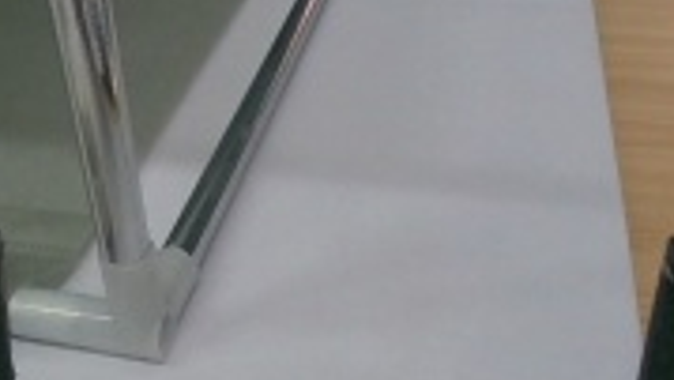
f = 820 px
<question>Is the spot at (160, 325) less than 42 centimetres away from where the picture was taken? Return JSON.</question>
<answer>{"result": true}</answer>
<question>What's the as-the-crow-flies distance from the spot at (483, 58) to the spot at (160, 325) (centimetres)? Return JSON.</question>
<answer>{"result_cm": 17.0}</answer>
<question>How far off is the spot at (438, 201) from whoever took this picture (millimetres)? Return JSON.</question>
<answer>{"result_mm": 224}</answer>
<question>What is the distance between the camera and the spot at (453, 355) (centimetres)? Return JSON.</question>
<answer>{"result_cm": 17.7}</answer>
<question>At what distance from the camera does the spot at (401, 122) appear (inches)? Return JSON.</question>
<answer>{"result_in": 10.2}</answer>
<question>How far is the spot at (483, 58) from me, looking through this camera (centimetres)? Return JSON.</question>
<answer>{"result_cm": 29.5}</answer>
